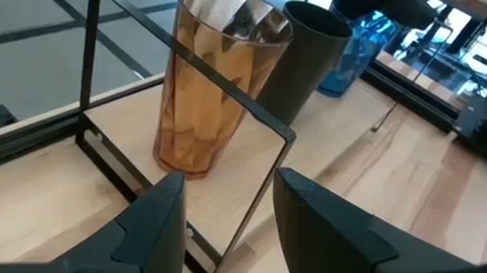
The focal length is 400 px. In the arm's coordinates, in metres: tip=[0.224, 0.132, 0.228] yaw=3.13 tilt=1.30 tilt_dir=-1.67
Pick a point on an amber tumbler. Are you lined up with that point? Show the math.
Amber tumbler: pixel (249, 28)
Where the gripper would land if it went straight down: below the image
Gap right in the image ≈ 0.050 m
Gap up in the image ≈ 0.231 m
Image right, in the arm's axes = (cos(yaw), sin(yaw)) = (cos(3.13), sin(3.13)) = (-1.000, 0.012)
Image up, in the arm's axes = (-sin(yaw), cos(yaw)) = (-0.012, -1.000)
Move = gap right · image right + gap up · image up = 0.050 · (-1.000, 0.012) + 0.231 · (-0.012, -1.000) = (-0.053, -0.230) m
Target = tip + move = (0.224, 0.132) + (-0.053, -0.230) = (0.171, -0.098) m
Distance to move = √((-0.053)² + (-0.230)²) = 0.236 m
Lined up (within 0.02 m)? 0.236 ≥ 0.02, so no
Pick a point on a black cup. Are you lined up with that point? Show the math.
Black cup: pixel (322, 51)
Where the gripper would land if it went straight down: below the image
Gap right in the image ≈ 0.144 m
Gap up in the image ≈ 0.281 m
Image right, in the arm's axes = (cos(yaw), sin(yaw)) = (cos(3.13), sin(3.13)) = (-1.000, 0.012)
Image up, in the arm's axes = (-sin(yaw), cos(yaw)) = (-0.012, -1.000)
Move = gap right · image right + gap up · image up = 0.144 · (-1.000, 0.012) + 0.281 · (-0.012, -1.000) = (-0.147, -0.279) m
Target = tip + move = (0.224, 0.132) + (-0.147, -0.279) = (0.077, -0.147) m
Distance to move = √((-0.147)² + (-0.279)²) = 0.315 m
Lined up (within 0.02 m)? 0.315 ≥ 0.02, so no
